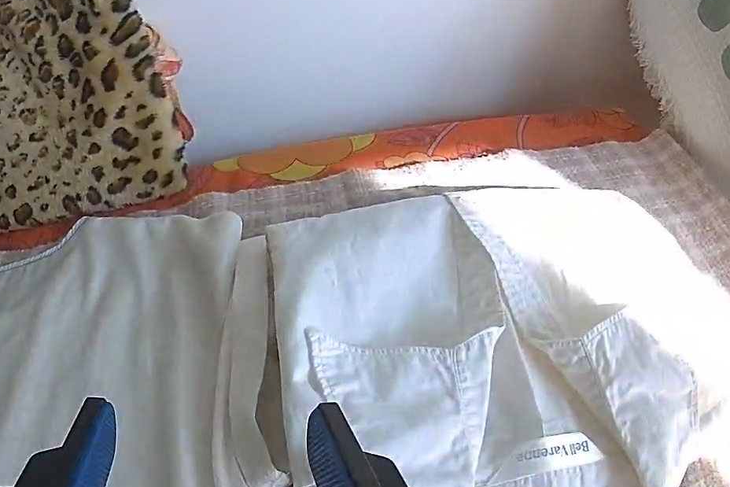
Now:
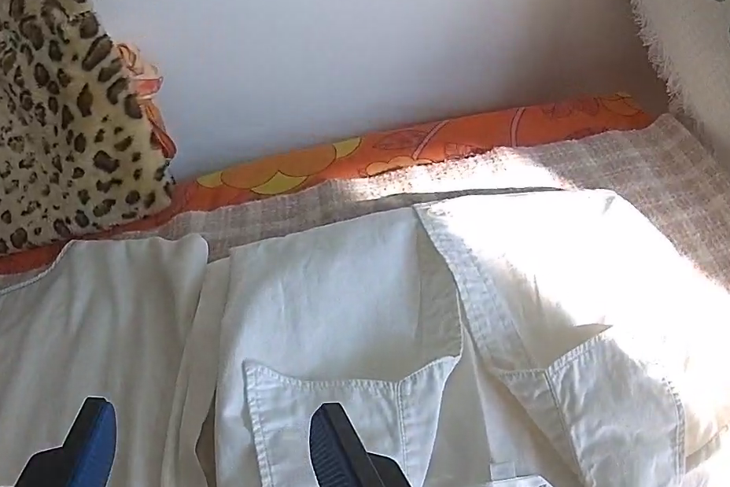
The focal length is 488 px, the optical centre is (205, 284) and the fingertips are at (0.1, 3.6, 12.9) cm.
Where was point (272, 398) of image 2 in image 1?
[336, 364]
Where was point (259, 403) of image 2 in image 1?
[325, 369]
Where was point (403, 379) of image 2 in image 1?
[458, 346]
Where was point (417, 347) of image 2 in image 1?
[460, 320]
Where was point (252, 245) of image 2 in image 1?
[289, 224]
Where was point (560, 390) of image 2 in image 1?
[595, 356]
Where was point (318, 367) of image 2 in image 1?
[373, 336]
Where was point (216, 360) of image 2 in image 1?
[271, 330]
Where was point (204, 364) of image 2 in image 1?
[249, 337]
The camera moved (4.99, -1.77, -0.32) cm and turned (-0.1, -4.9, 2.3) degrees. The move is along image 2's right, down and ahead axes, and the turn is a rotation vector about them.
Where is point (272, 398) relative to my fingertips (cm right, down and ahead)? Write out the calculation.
Same point in image 1: (336, 364)
Lens distortion: small
Corrected for the turn = (336, 364) rotated by (0.1, 4.9, -2.3) degrees = (385, 359)
Shift in x = 385 - 272 = 113 px
Pixels from centre = 385 - 205 = 180 px
Depth = (focal length * move right - pixels from centre * move ahead) / shift = (488 * 4.99 - 180 * (-0.32)) / 113 = (2435.12 - (-57.6)) / 113 = 2492.72 / 113 = 22.1 cm
Right of the camera: about 3.1 cm
Down from the camera: about 5.3 cm
From the fingertips = (right, down, depth) - fingertips = (3.1, 5.3, 22.1) - (0.1, 3.6, 12.9) = (3.0, 1.7, 9.2) cm
Between the fingers? no
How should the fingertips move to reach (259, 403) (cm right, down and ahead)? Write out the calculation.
Same point in image 1: (325, 369)
Lens distortion: small
Corrected for the turn = (325, 369) rotated by (0.1, 4.9, -2.3) degrees = (374, 364)
Shift in x = 374 - 259 = 115 px
Pixels from centre = 374 - 205 = 169 px
Depth = (focal length * move right - pixels from centre * move ahead) / shift = (488 * 4.99 - 169 * (-0.32)) / 115 = (2435.12 - (-54.08)) / 115 = 2489.2 / 115 = 21.6 cm
Right of the camera: about 2.5 cm
Down from the camera: about 5.5 cm
From the fingertips = (right, down, depth) - fingertips = (2.5, 5.5, 21.6) - (0.1, 3.6, 12.9) = (2.4, 1.9, 8.7) cm
Between the fingers? no
